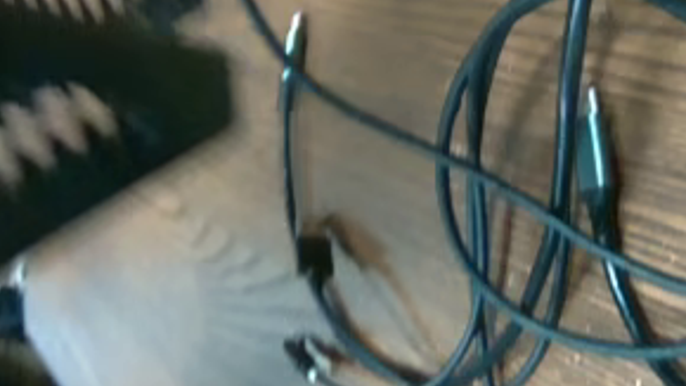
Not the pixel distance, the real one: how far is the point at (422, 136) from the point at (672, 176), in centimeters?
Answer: 10.4 cm
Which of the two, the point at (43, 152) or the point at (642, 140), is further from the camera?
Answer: the point at (642, 140)
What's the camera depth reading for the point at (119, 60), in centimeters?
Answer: 11.4 cm
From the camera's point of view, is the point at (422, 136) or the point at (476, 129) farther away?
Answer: the point at (422, 136)
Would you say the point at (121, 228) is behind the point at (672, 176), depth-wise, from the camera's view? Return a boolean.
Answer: true
